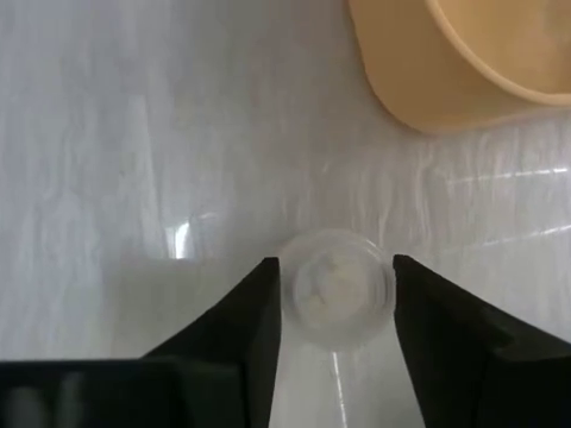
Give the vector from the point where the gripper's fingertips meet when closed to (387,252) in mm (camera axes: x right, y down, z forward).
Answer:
(26, -2, 51)

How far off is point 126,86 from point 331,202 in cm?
9.4

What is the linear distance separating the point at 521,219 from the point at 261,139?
118 millimetres

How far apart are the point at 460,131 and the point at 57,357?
0.184 meters

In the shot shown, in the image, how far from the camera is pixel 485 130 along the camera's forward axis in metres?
0.167

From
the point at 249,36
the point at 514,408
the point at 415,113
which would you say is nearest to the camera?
the point at 514,408

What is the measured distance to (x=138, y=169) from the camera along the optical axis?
155mm

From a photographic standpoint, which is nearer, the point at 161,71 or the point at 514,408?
the point at 514,408

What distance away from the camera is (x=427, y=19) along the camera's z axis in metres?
0.090

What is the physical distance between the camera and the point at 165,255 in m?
0.153

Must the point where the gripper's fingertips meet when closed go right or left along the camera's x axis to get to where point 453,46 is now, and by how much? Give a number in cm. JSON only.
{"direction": "right", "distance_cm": 2.2}

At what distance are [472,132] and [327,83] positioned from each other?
6.7 centimetres

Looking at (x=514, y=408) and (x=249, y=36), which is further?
(x=249, y=36)

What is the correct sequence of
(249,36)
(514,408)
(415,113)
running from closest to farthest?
(514,408), (415,113), (249,36)

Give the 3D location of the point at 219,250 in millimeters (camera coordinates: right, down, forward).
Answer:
(-26, 14, 155)

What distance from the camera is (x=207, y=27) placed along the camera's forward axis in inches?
6.36

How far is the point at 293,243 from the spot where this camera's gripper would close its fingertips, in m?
0.051

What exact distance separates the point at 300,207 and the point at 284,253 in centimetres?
2.0

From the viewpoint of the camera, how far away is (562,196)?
167 mm

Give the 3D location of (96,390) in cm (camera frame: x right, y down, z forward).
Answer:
(-1.7, 1.6, 3.7)

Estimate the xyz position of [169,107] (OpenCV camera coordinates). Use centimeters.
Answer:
(-4.6, -4.3, 15.8)

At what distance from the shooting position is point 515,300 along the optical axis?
161 mm

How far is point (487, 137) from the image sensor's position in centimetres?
16.6

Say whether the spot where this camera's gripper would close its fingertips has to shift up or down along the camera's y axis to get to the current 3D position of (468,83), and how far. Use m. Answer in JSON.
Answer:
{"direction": "up", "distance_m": 0.051}

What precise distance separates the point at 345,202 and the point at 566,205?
0.101 m

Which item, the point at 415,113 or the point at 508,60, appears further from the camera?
the point at 508,60

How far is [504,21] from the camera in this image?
17.0 centimetres
